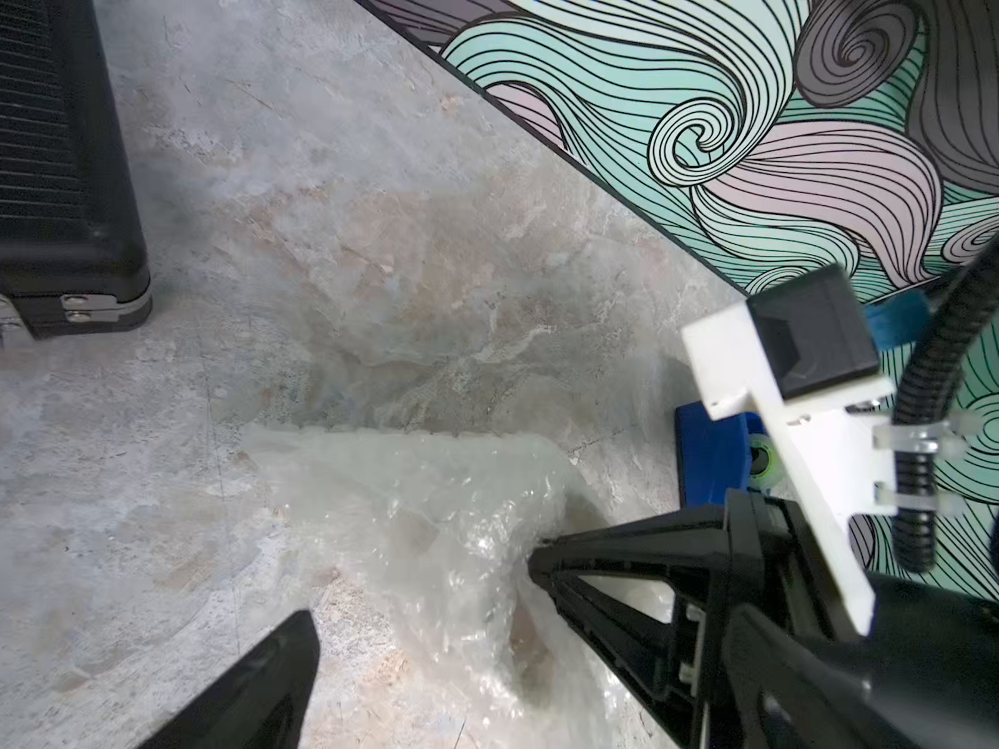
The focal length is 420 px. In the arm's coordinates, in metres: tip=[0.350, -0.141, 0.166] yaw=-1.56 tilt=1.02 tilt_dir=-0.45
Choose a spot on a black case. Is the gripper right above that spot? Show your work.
Black case: pixel (38, 240)
Going straight down, the gripper lands at: (340, 594)
Offset right in the image ≈ -0.130 m
Offset up in the image ≈ 0.105 m
Image right, in the arm's axes = (cos(yaw), sin(yaw)) = (cos(-1.56), sin(-1.56)) = (0.011, -1.000)
Image up, in the arm's axes = (-sin(yaw), cos(yaw)) = (1.000, 0.011)
Move = offset right · image right + offset up · image up = -0.130 · (0.011, -1.000) + 0.105 · (1.000, 0.011) = (0.104, 0.131) m
Target = tip + move = (0.350, -0.141) + (0.104, 0.131) = (0.454, -0.010) m
Distance to move = √(0.104² + 0.131²) = 0.167 m
Lined up (within 0.02 m)? 0.167 ≥ 0.02, so no
